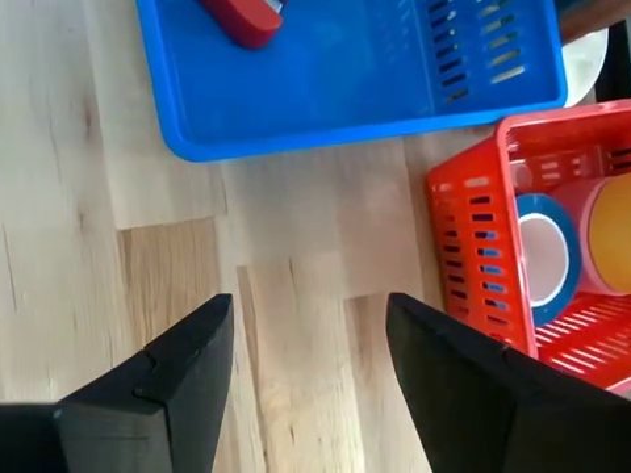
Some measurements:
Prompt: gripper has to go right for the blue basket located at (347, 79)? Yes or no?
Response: yes

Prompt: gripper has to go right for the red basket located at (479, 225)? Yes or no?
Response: yes

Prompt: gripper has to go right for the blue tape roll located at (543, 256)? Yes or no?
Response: yes

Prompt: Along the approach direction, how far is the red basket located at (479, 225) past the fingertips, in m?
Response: 0.064 m

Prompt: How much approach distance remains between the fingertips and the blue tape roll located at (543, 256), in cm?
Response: 8.0 cm

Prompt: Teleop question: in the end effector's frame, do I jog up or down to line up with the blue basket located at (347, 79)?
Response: up

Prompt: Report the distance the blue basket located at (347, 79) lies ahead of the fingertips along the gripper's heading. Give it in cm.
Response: 10.7 cm

